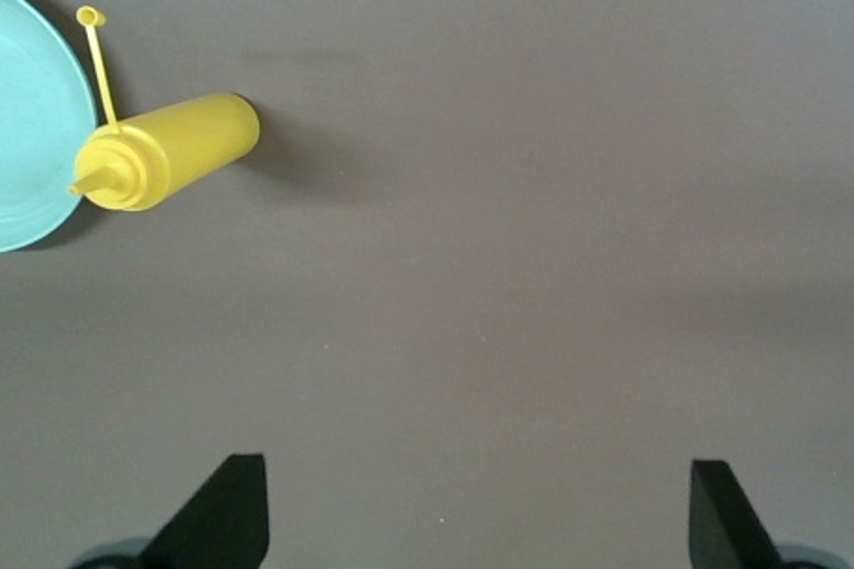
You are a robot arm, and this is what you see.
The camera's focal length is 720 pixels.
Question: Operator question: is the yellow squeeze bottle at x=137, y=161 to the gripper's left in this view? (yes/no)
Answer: Yes.

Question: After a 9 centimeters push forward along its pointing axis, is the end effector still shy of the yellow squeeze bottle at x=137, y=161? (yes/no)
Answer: Yes.

